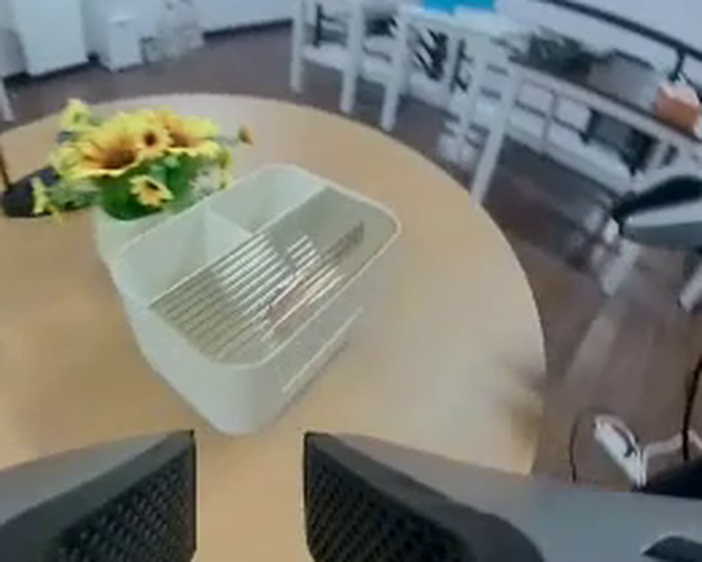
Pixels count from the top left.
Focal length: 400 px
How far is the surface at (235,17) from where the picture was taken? 354.5 cm.
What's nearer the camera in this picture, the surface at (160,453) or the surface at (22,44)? The surface at (160,453).
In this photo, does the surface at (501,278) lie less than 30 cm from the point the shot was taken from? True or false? False.
